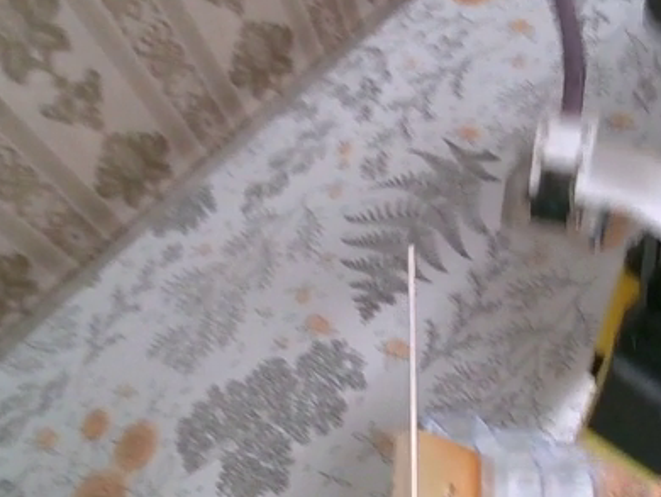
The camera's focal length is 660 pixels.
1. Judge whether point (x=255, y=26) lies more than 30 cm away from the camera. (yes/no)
yes
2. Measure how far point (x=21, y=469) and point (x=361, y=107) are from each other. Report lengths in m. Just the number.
0.364
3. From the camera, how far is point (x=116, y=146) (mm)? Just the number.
537
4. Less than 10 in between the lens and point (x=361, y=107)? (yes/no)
no
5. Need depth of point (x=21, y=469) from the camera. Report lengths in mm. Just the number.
455
